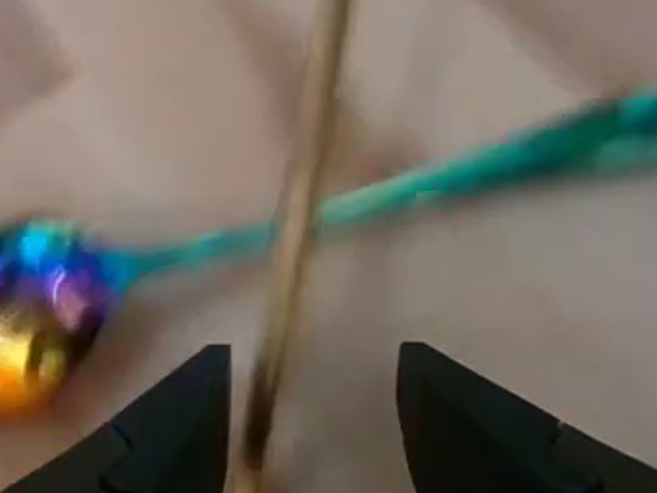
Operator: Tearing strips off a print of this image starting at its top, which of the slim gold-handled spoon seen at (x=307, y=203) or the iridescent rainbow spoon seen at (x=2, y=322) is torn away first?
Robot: The slim gold-handled spoon.
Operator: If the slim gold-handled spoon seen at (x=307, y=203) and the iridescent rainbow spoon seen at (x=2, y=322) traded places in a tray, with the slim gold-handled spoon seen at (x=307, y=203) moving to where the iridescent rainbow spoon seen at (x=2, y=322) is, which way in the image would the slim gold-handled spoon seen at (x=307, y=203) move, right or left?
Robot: Left.
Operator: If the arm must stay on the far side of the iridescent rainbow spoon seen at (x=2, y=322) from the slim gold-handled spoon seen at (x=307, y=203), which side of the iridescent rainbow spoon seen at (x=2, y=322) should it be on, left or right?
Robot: Left.
